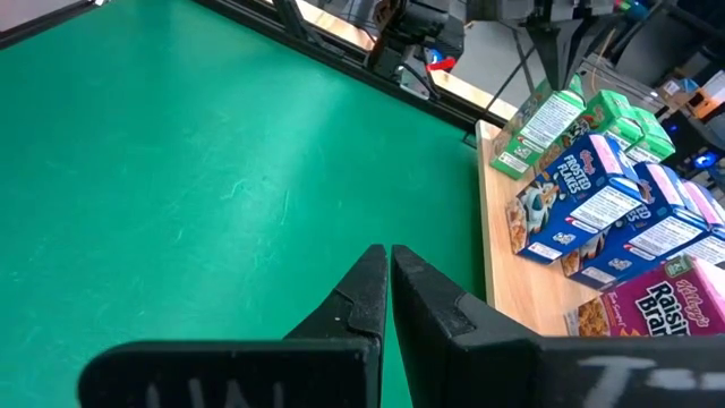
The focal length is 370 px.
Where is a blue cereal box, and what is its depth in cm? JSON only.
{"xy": [582, 193], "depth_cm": 32.2}
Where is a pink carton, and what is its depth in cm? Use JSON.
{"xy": [668, 304], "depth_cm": 26.6}
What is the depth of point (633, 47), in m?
3.763
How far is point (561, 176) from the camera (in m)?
0.356
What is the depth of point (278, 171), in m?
0.392
